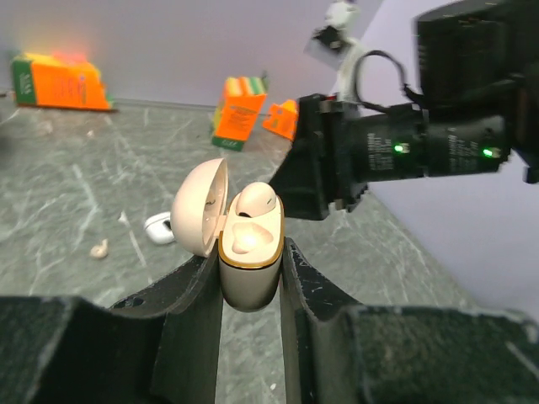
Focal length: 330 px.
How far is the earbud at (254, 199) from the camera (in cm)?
13.4
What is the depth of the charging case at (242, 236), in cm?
11.9
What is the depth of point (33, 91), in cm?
52.6
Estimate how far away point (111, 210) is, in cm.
46.4
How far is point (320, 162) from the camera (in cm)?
26.7
